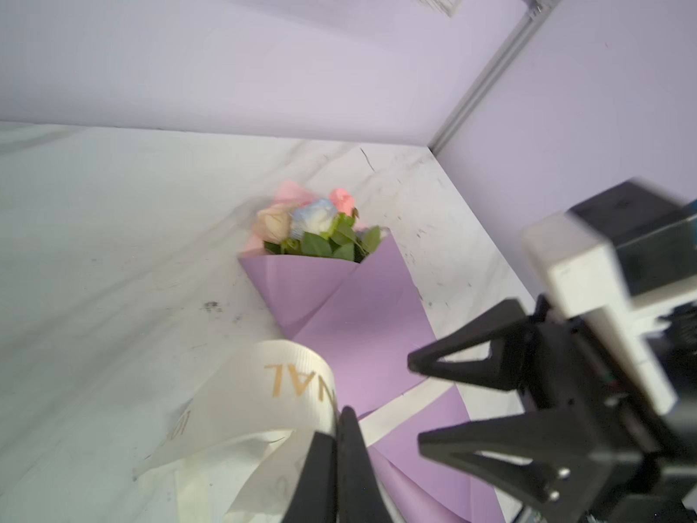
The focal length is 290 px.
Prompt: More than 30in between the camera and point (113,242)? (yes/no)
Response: No

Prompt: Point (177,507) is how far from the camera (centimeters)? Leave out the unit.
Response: 27.2

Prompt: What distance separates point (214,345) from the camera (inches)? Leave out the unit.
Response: 13.9

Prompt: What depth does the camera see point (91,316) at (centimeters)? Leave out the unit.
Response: 31.1

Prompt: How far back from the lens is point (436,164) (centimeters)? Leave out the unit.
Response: 85.5

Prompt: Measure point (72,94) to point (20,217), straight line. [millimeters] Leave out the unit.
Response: 187

